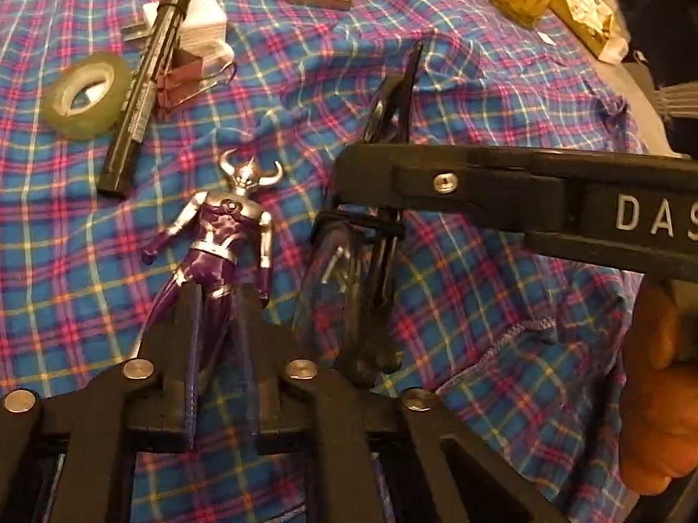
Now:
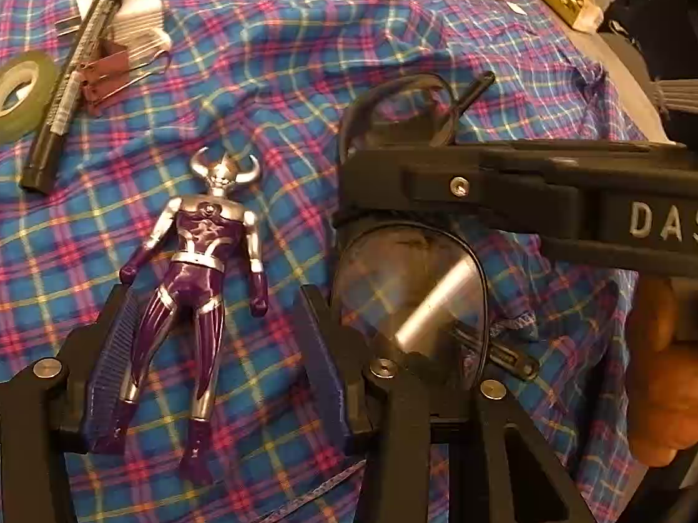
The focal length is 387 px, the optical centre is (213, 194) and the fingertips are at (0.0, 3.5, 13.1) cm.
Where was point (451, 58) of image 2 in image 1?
[483, 88]
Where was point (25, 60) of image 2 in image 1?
[95, 61]
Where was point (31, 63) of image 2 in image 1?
[104, 65]
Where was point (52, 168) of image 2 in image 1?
[129, 172]
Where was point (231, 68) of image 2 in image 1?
[289, 86]
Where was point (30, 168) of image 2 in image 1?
[108, 172]
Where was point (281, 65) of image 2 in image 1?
[330, 87]
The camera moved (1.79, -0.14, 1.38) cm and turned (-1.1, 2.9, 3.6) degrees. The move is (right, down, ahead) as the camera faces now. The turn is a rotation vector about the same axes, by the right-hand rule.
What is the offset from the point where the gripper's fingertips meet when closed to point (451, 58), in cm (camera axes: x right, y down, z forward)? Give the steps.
Match in image 1: (483, 88)
Lens distortion: too large to triangulate
Estimated depth ≈ 15.9 cm
Right of the camera ≈ 12.0 cm
Down from the camera ≈ -6.9 cm
From the fingertips = (right, down, depth) - fingertips = (12.0, -6.9, 15.9) - (0.0, 3.5, 13.1) = (12.0, -10.4, 2.8) cm
Between the fingers? no
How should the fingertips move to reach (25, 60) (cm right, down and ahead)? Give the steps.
Match in image 1: (95, 61)
Lens distortion: too large to triangulate
Estimated depth ≈ 16.6 cm
Right of the camera ≈ -9.3 cm
Down from the camera ≈ -6.6 cm
From the fingertips = (right, down, depth) - fingertips = (-9.3, -6.6, 16.6) - (0.0, 3.5, 13.1) = (-9.3, -10.1, 3.5) cm
Between the fingers? no
